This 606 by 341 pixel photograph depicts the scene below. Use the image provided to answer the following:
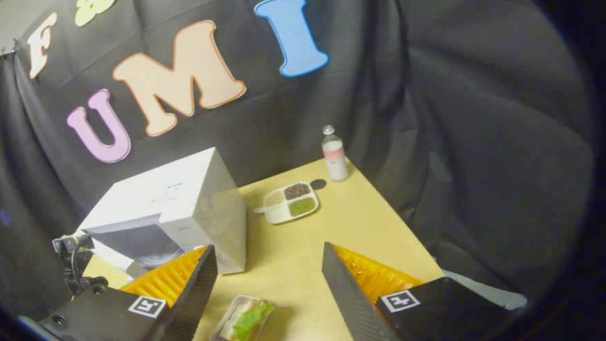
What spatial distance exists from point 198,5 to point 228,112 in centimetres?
40.8

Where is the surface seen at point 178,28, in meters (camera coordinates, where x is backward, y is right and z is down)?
(-0.426, -0.339, -0.466)

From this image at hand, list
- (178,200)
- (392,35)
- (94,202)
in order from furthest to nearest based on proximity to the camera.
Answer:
(94,202) > (392,35) > (178,200)

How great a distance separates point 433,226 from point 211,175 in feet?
3.438

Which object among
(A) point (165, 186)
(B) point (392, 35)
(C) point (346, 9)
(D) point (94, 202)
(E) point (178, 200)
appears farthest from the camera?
(D) point (94, 202)

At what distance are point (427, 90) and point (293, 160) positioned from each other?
58.4 centimetres

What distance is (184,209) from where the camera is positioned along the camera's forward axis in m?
0.337

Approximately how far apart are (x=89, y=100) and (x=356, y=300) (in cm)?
90.7

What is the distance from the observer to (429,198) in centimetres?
92.5

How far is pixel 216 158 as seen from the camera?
0.542 m

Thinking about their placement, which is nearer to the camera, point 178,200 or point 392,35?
point 178,200

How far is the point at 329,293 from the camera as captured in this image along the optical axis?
1.240 feet

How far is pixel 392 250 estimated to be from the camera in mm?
425

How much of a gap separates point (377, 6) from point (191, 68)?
668 millimetres

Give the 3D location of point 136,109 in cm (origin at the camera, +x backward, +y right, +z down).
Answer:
(-53.0, -52.5, -22.0)

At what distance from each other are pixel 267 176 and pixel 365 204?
384 mm

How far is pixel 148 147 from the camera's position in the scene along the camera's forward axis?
61.7cm

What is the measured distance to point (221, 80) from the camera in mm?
565

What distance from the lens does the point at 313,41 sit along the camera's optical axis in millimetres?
566

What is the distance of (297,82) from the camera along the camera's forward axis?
0.634 meters

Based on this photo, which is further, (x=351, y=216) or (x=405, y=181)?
(x=405, y=181)

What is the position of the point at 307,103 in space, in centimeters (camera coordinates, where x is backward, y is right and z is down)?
(-68.4, 2.1, -24.3)

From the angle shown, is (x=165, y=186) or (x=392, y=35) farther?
(x=392, y=35)
